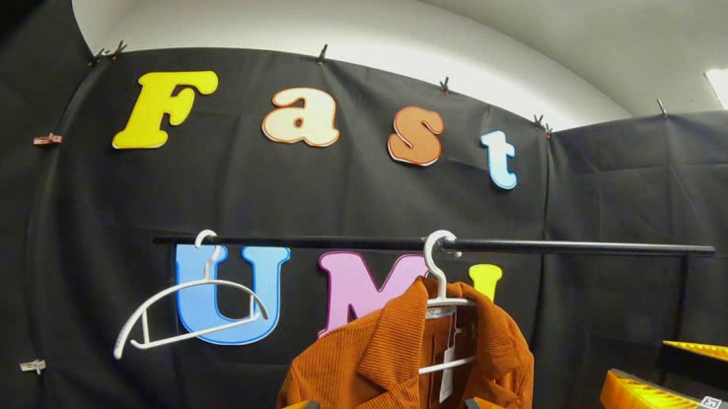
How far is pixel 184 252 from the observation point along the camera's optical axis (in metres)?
0.712

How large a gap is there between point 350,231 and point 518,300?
2.328ft

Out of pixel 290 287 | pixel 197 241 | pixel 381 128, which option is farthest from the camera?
pixel 381 128

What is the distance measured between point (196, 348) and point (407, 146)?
92.2cm

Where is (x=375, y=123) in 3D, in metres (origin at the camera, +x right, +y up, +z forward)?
(0.032, 0.304, 1.009)

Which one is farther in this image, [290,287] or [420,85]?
[420,85]

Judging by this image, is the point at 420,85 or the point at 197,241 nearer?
the point at 197,241

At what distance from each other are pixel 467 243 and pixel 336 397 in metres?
0.250

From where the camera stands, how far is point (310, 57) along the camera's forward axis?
101.8cm

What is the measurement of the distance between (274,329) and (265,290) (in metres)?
0.120

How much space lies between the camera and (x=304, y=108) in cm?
93.9

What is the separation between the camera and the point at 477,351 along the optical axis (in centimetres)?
34.2

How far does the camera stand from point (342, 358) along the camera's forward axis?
0.926ft

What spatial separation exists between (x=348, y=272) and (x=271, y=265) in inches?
8.33

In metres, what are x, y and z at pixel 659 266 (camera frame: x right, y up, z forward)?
(0.916, -0.163, 0.643)

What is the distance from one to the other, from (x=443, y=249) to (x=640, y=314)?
2.900 feet

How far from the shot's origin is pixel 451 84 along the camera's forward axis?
131.0 centimetres

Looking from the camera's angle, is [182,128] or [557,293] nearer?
[182,128]

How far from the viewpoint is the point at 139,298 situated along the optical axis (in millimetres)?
646

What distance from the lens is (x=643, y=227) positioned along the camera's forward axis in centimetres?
73.3

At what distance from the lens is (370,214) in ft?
3.009

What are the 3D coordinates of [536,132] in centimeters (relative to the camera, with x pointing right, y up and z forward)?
(75.5, 40.4, 124.6)

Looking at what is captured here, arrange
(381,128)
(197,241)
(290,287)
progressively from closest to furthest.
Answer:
(197,241) → (290,287) → (381,128)
